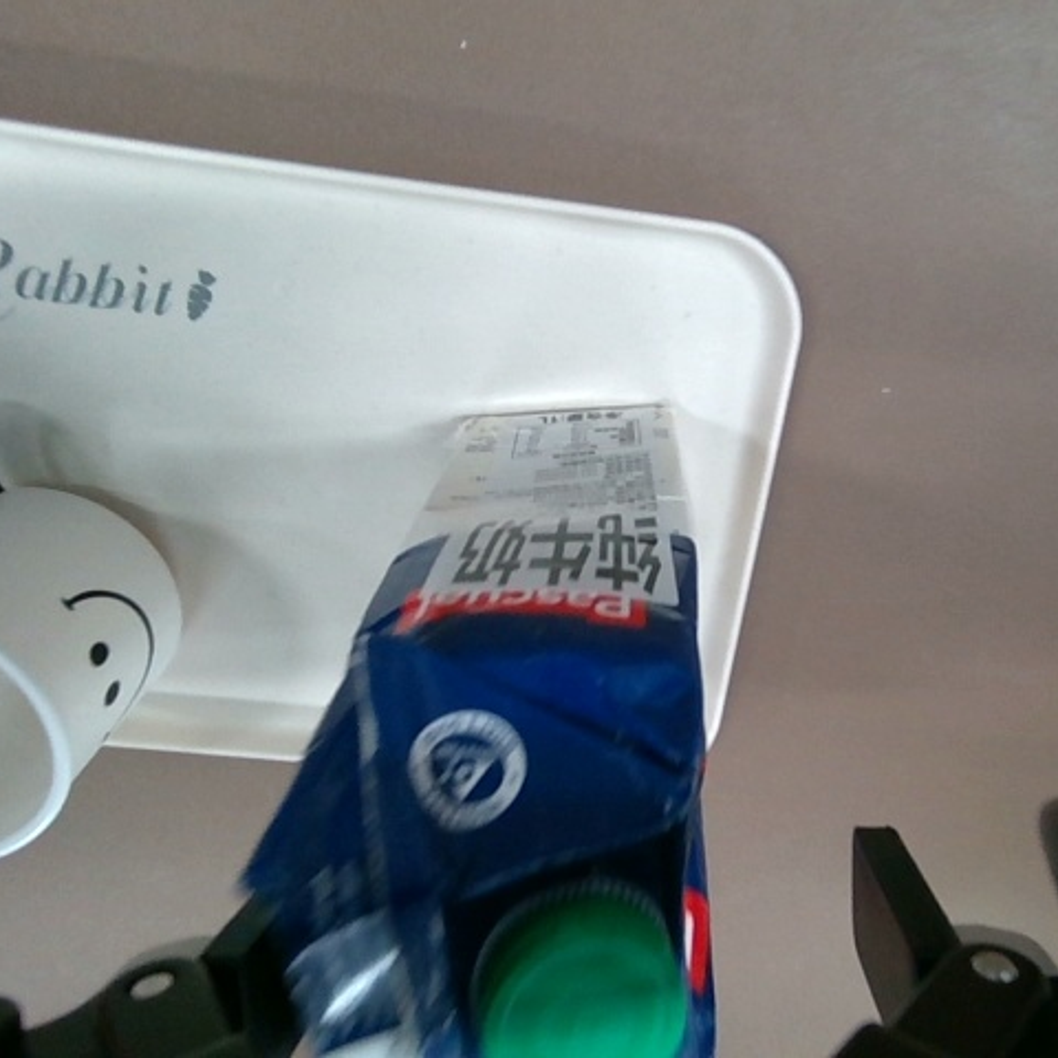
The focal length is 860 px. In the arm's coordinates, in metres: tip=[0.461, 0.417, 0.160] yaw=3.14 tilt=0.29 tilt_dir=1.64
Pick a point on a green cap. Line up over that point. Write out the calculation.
Green cap: at (580, 975)
Spot straight below the gripper: (612, 519)
Gap right in the image ≈ 0.000 m
Gap up in the image ≈ 0.027 m, after correcting for the viewing angle (in raw pixels, the point is below the landing spot)
Image right, in the arm's axes = (cos(yaw), sin(yaw)) = (cos(3.14), sin(3.14)) = (-1.000, 0.002)
Image up, in the arm's axes = (-sin(yaw), cos(yaw)) = (-0.002, -1.000)
Move = gap right × image right + gap up × image up = 0.000 × (-1.000, 0.002) + 0.027 × (-0.002, -1.000) = (0.000, -0.027) m
Target = tip + move = (0.461, 0.417) + (0.000, -0.027) = (0.461, 0.390) m
Distance to move = √(0.000² + (-0.027)²) = 0.027 m
Lined up before the move (within 0.02 m)? 0.027 ≥ 0.02, so no
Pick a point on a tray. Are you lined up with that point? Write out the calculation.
Tray: at (239, 351)
Spot straight below the gripper: (612, 519)
Gap right in the image ≈ -0.120 m
Gap up in the image ≈ 0.065 m
Image right, in the arm's axes = (cos(yaw), sin(yaw)) = (cos(3.14), sin(3.14)) = (-1.000, 0.002)
Image up, in the arm's axes = (-sin(yaw), cos(yaw)) = (-0.002, -1.000)
Move = gap right × image right + gap up × image up = -0.120 × (-1.000, 0.002) + 0.065 × (-0.002, -1.000) = (0.120, -0.065) m
Target = tip + move = (0.461, 0.417) + (0.120, -0.065) = (0.581, 0.352) m
Distance to move = √(0.120² + (-0.065)²) = 0.136 m
Lined up (within 0.02 m)? 0.136 ≥ 0.02, so no
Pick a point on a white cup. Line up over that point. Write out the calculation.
White cup: at (62, 600)
Spot straight below the gripper: (612, 519)
Gap right in the image ≈ -0.161 m
Gap up in the image ≈ 0.005 m, after correcting for the viewing angle (in raw pixels, the point is below the landing spot)
Image right, in the arm's axes = (cos(yaw), sin(yaw)) = (cos(3.14), sin(3.14)) = (-1.000, 0.002)
Image up, in the arm's axes = (-sin(yaw), cos(yaw)) = (-0.002, -1.000)
Move = gap right × image right + gap up × image up = -0.161 × (-1.000, 0.002) + 0.005 × (-0.002, -1.000) = (0.161, -0.005) m
Target = tip + move = (0.461, 0.417) + (0.161, -0.005) = (0.622, 0.412) m
Distance to move = √(0.161² + (-0.005)²) = 0.161 m
Lined up before the move (within 0.02 m)? 0.161 ≥ 0.02, so no
